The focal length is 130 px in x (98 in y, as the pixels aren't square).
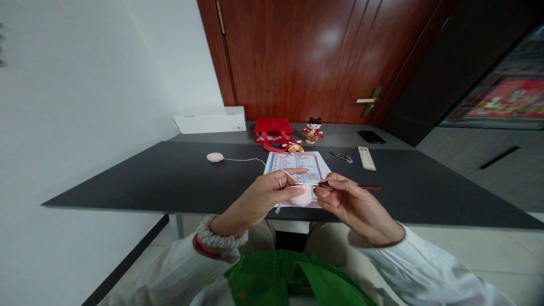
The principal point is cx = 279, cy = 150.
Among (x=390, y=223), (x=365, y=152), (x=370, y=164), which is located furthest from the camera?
(x=365, y=152)

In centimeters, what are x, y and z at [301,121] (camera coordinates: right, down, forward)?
(16.4, -28.2, 98.7)

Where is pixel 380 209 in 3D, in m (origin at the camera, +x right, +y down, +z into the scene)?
(0.131, 0.101, 0.174)

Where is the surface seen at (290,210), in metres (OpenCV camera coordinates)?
(0.028, 0.193, 0.324)

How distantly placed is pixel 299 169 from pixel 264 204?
0.282 ft

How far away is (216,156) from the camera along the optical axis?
0.490 meters

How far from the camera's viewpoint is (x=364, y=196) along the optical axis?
178mm

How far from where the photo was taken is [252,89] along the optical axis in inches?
32.70

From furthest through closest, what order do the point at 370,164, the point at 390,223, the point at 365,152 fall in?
the point at 365,152 → the point at 370,164 → the point at 390,223

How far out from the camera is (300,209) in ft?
1.048

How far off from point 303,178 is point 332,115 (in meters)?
0.728

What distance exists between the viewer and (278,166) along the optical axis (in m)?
0.483

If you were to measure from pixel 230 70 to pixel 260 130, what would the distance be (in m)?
0.530

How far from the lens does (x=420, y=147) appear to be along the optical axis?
66.5cm

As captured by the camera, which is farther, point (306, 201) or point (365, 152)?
point (365, 152)

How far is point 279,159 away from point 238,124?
40.1cm

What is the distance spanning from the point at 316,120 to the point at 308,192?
1.605 ft

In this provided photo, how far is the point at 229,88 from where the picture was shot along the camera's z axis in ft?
2.722

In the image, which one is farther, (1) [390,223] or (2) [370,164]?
(2) [370,164]

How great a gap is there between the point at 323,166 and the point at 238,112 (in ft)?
1.974

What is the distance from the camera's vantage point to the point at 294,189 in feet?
0.616

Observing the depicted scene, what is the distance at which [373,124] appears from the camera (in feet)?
3.091
